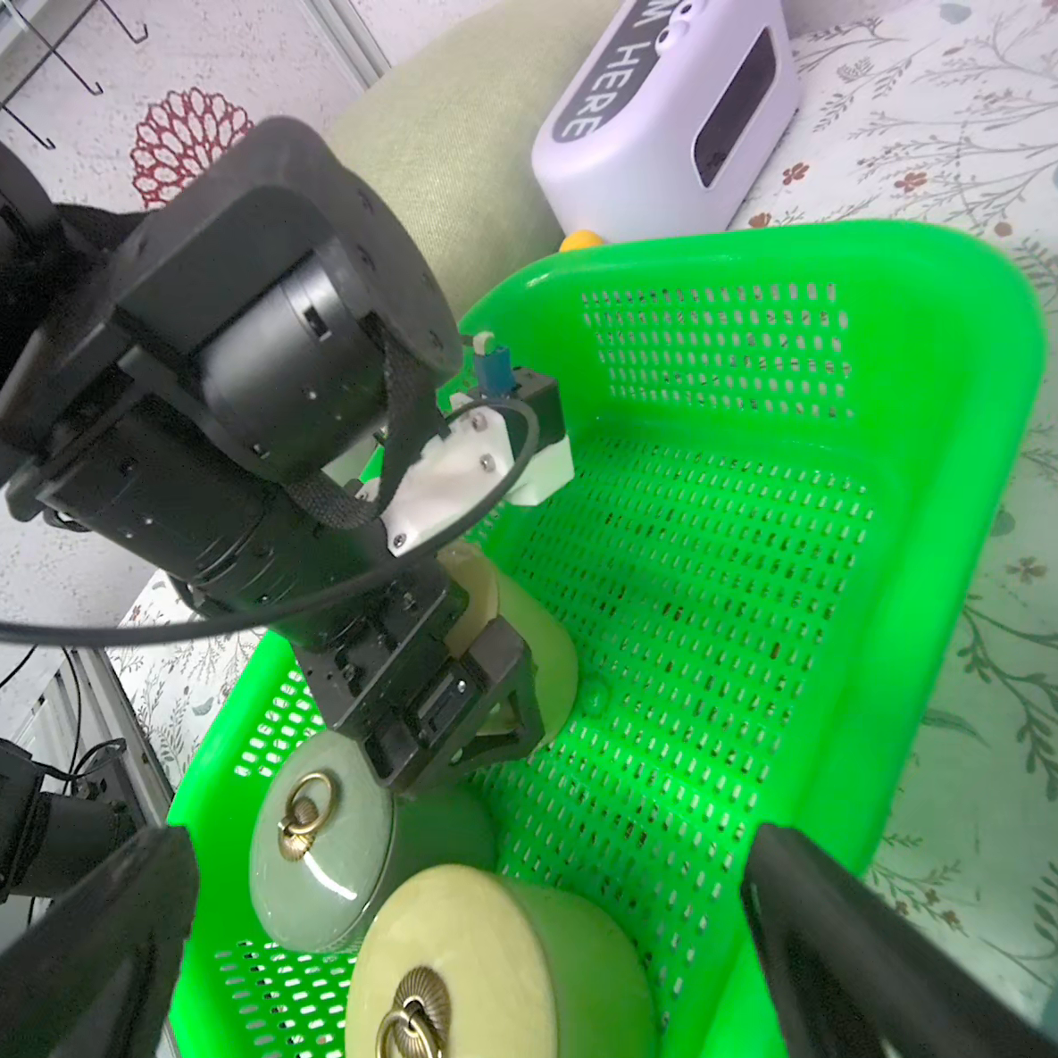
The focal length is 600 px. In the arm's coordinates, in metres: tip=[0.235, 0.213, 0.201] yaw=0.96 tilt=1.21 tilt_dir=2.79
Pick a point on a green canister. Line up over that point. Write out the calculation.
Green canister: pixel (343, 838)
Going straight down, the gripper lands at: (770, 963)
Error right in the picture ≈ -0.125 m
Error up in the picture ≈ 0.036 m
Picture right, in the arm's axes = (cos(yaw), sin(yaw)) = (cos(0.96), sin(0.96)) = (0.574, 0.819)
Picture up, in the arm's axes = (-sin(yaw), cos(yaw)) = (-0.819, 0.574)
Move = error right × picture right + error up × picture up = -0.125 × (0.574, 0.819) + 0.036 × (-0.819, 0.574) = (-0.101, -0.082) m
Goal = tip + move = (0.235, 0.213) + (-0.101, -0.082) = (0.134, 0.131) m
Distance to move = √((-0.101)² + (-0.082)²) = 0.130 m
Lined up already (within 0.02 m)? 0.130 ≥ 0.02, so no
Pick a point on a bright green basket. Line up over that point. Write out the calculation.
Bright green basket: pixel (801, 377)
Going straight down, the gripper lands at: (770, 963)
Error right in the picture ≈ 0.084 m
Error up in the picture ≈ 0.201 m
Picture right, in the arm's axes = (cos(yaw), sin(yaw)) = (cos(0.96), sin(0.96)) = (0.574, 0.819)
Picture up, in the arm's axes = (-sin(yaw), cos(yaw)) = (-0.819, 0.574)
Move = error right × picture right + error up × picture up = 0.084 × (0.574, 0.819) + 0.201 × (-0.819, 0.574) = (-0.116, 0.184) m
Goal = tip + move = (0.235, 0.213) + (-0.116, 0.184) = (0.119, 0.397) m
Distance to move = √((-0.116)² + 0.184²) = 0.218 m
Lined up already (within 0.02 m)? 0.218 ≥ 0.02, so no
